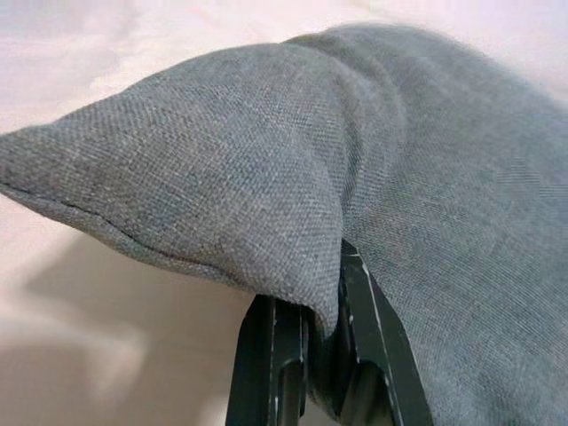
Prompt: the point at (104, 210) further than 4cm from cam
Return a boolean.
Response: True

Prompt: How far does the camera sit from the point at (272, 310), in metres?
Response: Around 0.069m.

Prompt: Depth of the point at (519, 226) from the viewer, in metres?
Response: It's roughly 0.109m from the lens.

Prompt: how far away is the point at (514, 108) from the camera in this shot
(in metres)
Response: Depth: 0.132m.

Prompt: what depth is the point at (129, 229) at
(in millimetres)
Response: I'd estimate 65mm.

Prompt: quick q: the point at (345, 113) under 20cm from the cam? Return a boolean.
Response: True

